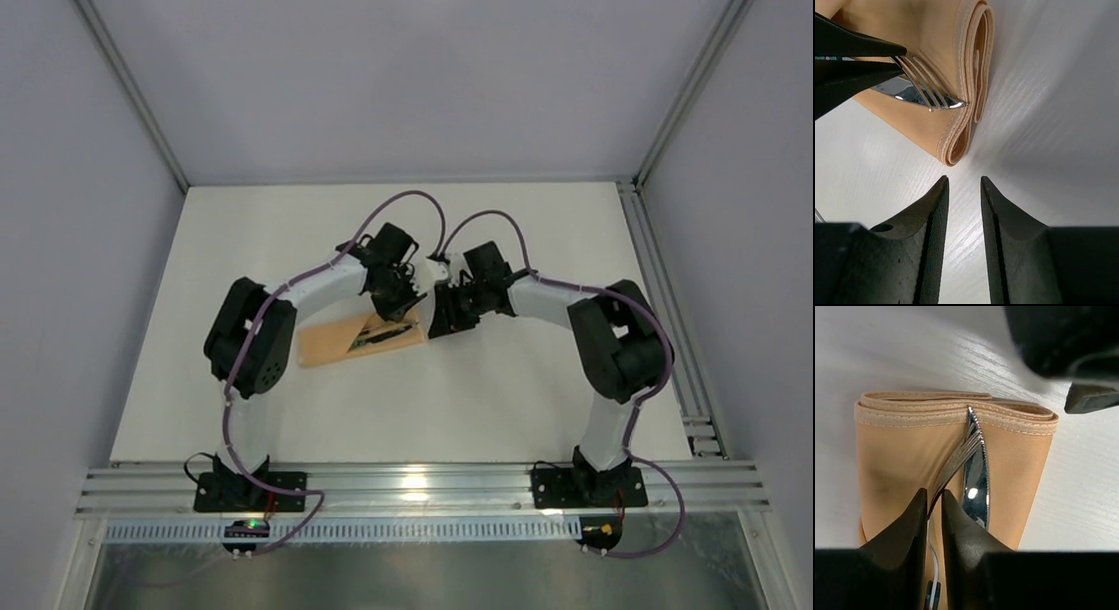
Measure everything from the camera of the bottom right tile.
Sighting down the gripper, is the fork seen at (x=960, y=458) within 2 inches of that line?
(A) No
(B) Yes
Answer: (B) Yes
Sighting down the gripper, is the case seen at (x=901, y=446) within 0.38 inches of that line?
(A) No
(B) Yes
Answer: (A) No
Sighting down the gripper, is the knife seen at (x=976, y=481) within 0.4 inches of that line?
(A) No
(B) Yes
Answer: (A) No
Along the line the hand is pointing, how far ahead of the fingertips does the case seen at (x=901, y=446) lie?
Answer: 1.4 centimeters
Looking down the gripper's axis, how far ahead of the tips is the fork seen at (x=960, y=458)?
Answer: 1.2 centimeters
